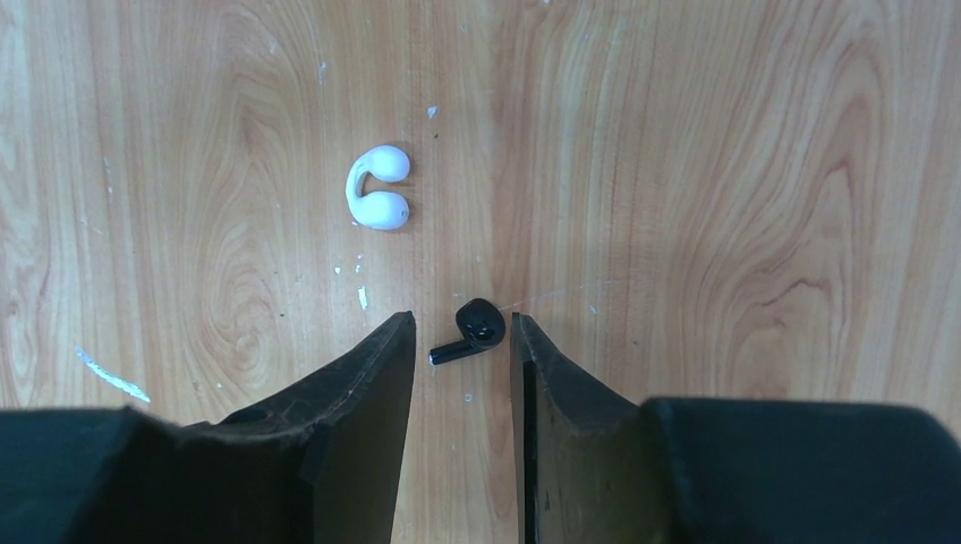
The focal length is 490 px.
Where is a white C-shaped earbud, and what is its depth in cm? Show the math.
Pixel: (379, 209)
Edges: (376, 229), (378, 146)
Span in the image = sqrt((378 - 376)**2 + (229 - 146)**2) = 83 px
Physical span ~ 2.7 cm
Depth = focal length * physical span / span in the image = 490 * 2.7 / 83 = 15.9 cm
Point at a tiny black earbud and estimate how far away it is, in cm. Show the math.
Pixel: (478, 317)
Edges: (442, 363), (496, 308)
Span in the image = sqrt((496 - 442)**2 + (363 - 308)**2) = 77 px
Physical span ~ 2.9 cm
Depth = focal length * physical span / span in the image = 490 * 2.9 / 77 = 18.5 cm
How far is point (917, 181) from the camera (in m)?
0.161
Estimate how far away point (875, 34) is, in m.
0.154
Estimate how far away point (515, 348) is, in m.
0.123
